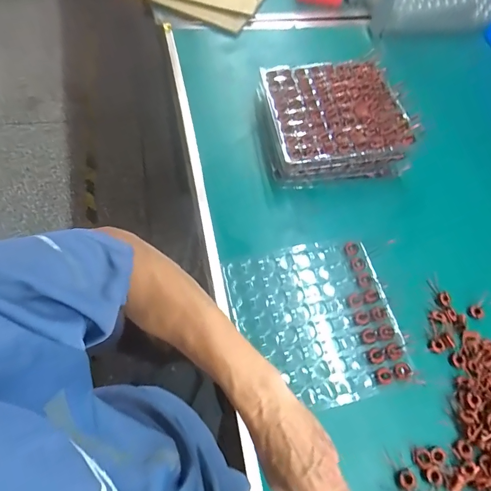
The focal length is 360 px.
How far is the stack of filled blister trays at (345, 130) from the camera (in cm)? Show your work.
Edge pixels: (258, 125), (415, 125)
Physical span ≈ 35.8 cm
Apparent span = 415 - 258 = 157 px
Distance from the camera = focal length * physical span / apparent span = 360 * 35.8 / 157 = 82.1 cm
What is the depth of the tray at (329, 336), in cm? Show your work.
Edge pixels: (283, 249), (351, 404)
Physical span ≈ 30.2 cm
Apparent span = sqrt((351 - 283)^2 + (404 - 249)^2) = 169 px
Distance from the camera = focal length * physical span / apparent span = 360 * 30.2 / 169 = 64.3 cm
